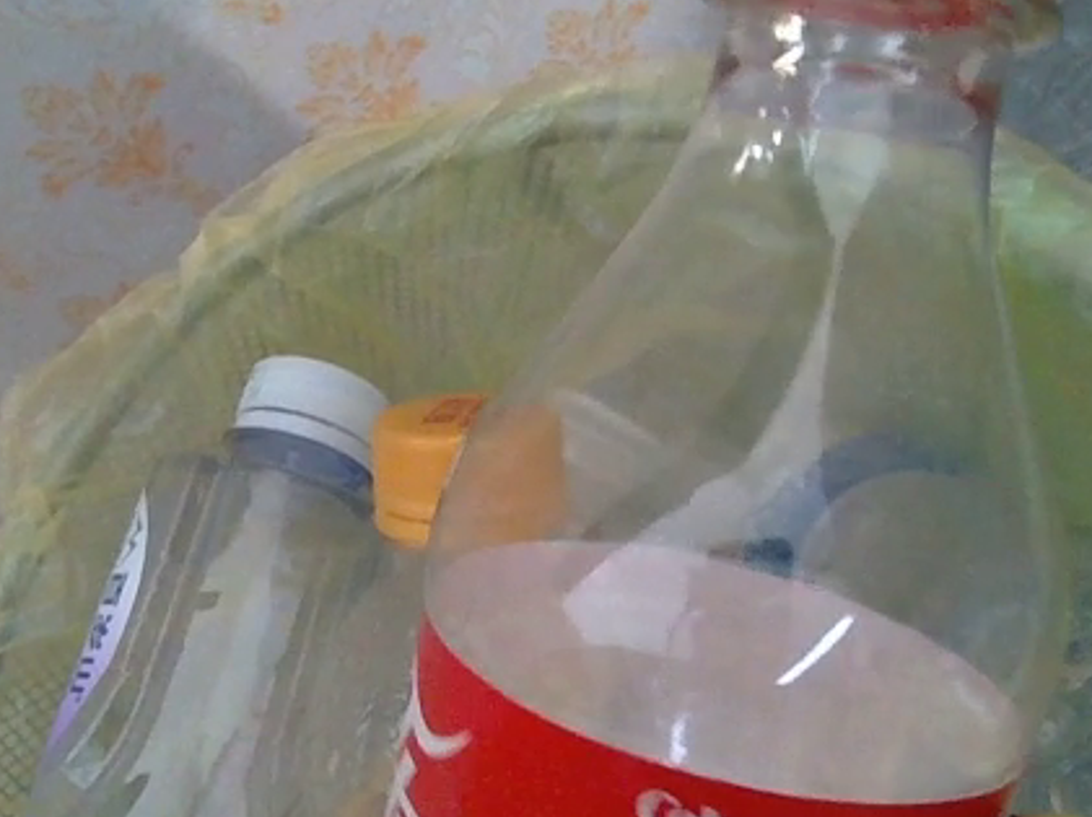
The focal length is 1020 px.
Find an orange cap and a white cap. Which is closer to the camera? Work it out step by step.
Orange cap: at (421, 449), depth ≈ 14.9 cm
White cap: at (304, 408), depth ≈ 20.4 cm
Comparison: 14.9 < 20.4
Closer: orange cap
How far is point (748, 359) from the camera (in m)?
0.10
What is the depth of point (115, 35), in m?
0.32
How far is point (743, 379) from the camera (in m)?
0.10
